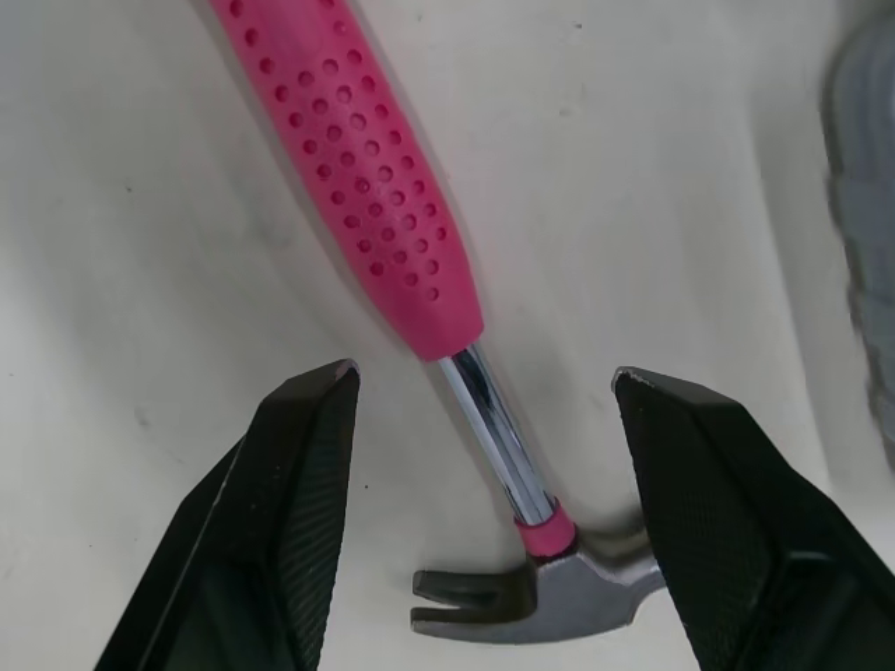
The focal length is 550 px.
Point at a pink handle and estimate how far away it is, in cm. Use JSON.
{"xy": [302, 49], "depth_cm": 8.5}
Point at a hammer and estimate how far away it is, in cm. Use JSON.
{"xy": [582, 583], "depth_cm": 12.3}
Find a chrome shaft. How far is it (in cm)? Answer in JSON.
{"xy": [467, 373], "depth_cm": 11.1}
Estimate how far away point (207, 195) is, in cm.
10.2
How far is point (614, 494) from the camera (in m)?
0.127
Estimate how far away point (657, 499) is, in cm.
8.8
